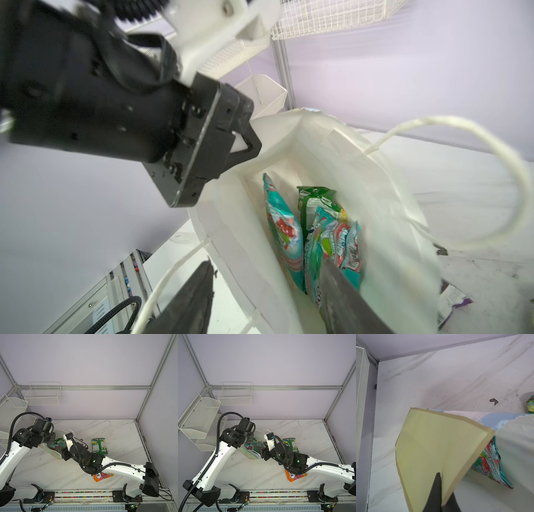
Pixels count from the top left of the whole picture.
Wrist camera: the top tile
Is the green bag located at x=315, y=199 on the gripper's line, within 5 cm?
no
Distance from the jaw tips to the dark wrapper located at x=450, y=303 along the approach axis?
9.6 cm
How much farther forward along the gripper's pointing direction is the green bag located at x=315, y=199 than the fingertips?
15.7 cm
To aim the TCP right at the dark wrapper located at x=450, y=303, is that up or down in the image?
down
How should I move, left or right, to get my gripper in line with the dark wrapper located at x=450, y=303?
right
